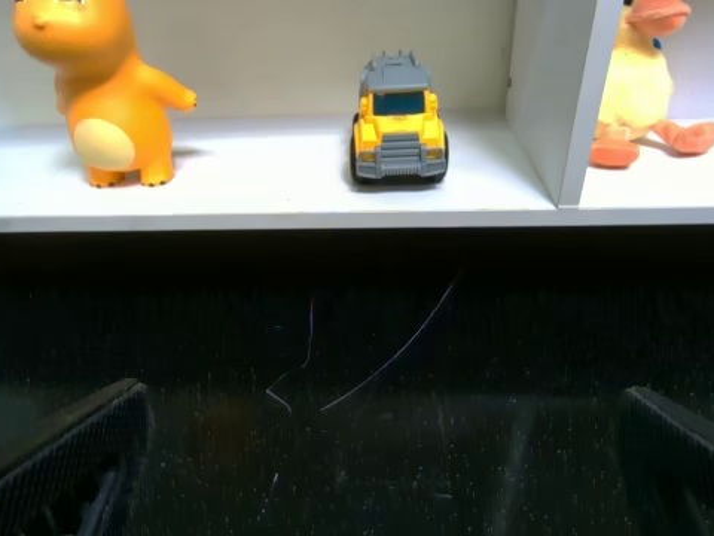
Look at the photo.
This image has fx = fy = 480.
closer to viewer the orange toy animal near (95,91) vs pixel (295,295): the orange toy animal near (95,91)
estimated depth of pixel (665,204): 28.1 cm
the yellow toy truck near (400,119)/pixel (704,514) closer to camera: pixel (704,514)
